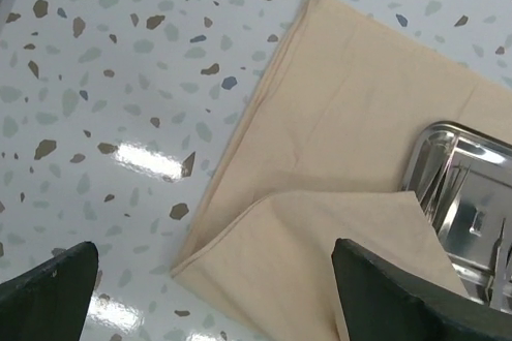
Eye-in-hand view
The approach depth from the fingertips to the tray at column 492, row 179 is about 0.19 m.
Relative to the jaws, the side-to-side position of the tray is 0.27 m to the right.
